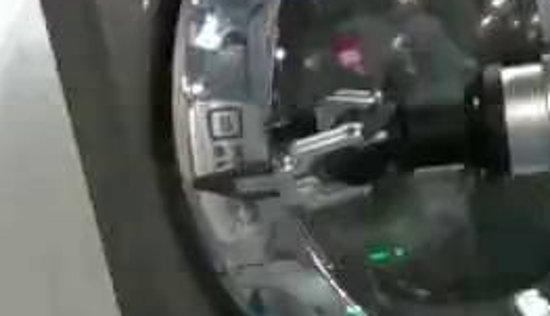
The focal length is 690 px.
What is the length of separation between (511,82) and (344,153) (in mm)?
103

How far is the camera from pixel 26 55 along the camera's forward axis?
1.328 metres

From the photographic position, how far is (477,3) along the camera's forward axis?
62.3 centimetres

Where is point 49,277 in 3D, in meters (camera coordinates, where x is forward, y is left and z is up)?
(1.319, 0.429, -0.228)

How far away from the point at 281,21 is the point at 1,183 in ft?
3.064

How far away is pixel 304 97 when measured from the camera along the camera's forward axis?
562 mm

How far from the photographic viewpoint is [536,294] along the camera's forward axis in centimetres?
62.6

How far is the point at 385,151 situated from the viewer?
41.2 cm

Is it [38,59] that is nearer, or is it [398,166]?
[398,166]

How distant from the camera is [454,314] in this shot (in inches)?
23.82

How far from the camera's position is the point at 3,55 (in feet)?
4.319

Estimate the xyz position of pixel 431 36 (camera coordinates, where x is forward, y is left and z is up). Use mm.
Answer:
(609, -138, 106)

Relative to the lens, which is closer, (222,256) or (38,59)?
(222,256)

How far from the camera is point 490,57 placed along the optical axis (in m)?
0.622

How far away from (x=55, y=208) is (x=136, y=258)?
2.798ft

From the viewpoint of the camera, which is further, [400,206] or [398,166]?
[400,206]

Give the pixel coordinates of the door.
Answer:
(465,76)

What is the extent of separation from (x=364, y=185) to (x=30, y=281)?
3.467ft
